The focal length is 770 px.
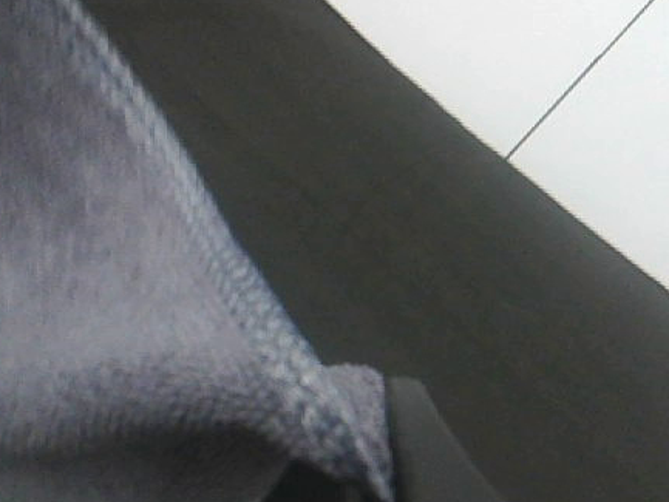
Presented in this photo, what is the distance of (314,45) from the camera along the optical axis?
0.794m

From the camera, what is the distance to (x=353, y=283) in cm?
59.7

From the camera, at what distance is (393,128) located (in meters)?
0.771

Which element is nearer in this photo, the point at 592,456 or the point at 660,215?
the point at 592,456

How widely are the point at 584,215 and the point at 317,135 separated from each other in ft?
1.290

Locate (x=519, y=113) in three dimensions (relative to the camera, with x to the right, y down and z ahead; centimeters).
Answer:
(21.8, -16.2, 89.6)

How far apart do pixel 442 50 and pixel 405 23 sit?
0.178 ft

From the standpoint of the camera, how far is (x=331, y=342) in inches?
21.58

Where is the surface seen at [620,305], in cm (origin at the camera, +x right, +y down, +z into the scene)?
(29.4, 5.6, 78.6)

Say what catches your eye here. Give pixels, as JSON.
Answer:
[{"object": "towel", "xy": [34, 280]}]

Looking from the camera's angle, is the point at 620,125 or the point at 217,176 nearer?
the point at 217,176

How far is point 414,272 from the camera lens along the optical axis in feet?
2.114

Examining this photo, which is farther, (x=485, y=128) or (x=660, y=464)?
(x=485, y=128)

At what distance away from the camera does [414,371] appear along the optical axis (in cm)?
57.2

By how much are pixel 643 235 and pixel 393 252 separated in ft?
1.326

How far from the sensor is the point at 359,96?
77.8 cm

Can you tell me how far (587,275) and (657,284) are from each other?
128 millimetres

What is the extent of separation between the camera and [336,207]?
645 mm
